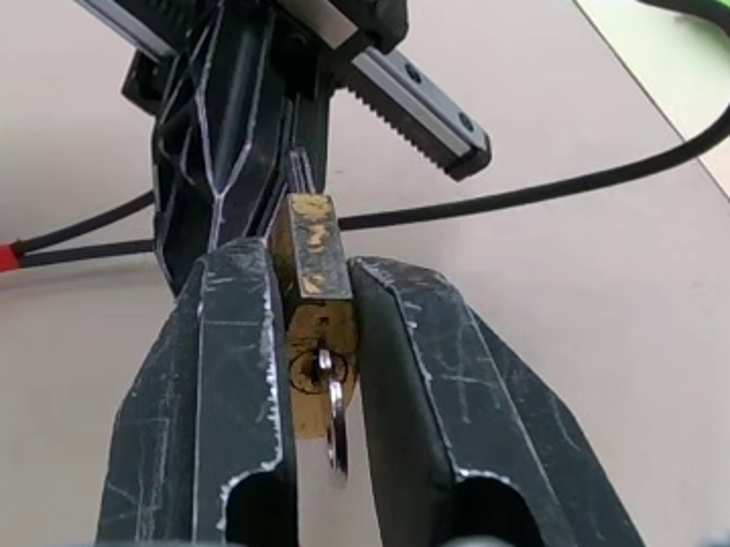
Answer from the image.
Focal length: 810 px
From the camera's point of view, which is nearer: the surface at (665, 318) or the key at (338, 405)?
The key at (338, 405)
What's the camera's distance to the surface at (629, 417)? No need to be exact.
Roughly 300 mm
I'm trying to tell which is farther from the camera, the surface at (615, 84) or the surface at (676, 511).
The surface at (615, 84)
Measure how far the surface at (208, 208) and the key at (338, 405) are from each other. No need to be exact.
Roughly 63 mm
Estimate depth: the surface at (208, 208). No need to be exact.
Roughly 146 mm
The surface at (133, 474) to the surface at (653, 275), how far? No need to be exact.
Roughly 321 mm
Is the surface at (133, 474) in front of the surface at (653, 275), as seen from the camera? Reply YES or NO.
YES
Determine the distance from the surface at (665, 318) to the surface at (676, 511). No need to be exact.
Roughly 86 mm
